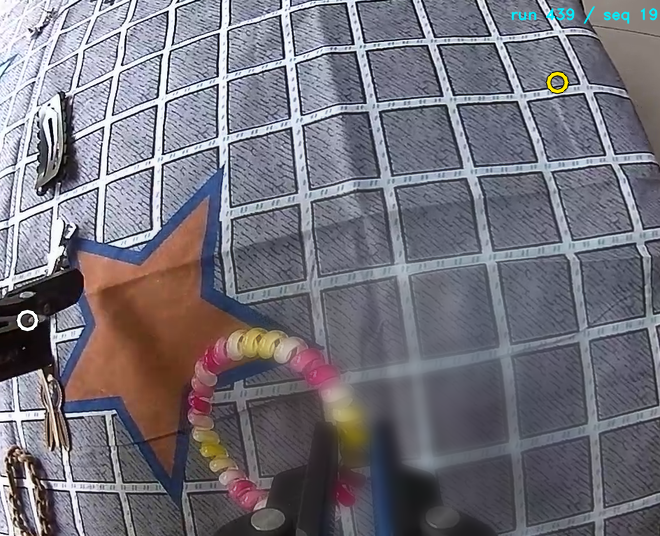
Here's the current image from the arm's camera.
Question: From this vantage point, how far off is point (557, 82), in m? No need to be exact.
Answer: About 0.19 metres

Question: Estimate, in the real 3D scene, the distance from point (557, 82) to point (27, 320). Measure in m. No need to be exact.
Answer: About 0.27 metres

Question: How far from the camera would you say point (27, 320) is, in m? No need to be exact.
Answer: About 0.14 metres

